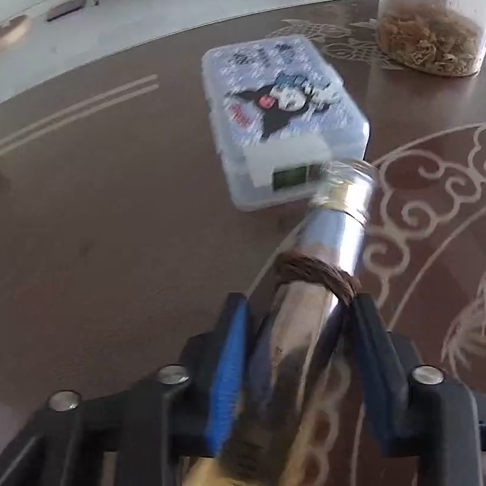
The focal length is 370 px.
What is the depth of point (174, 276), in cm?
13.9
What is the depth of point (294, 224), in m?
0.153
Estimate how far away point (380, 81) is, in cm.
21.5
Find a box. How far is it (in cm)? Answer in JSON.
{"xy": [282, 114], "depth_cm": 14.6}
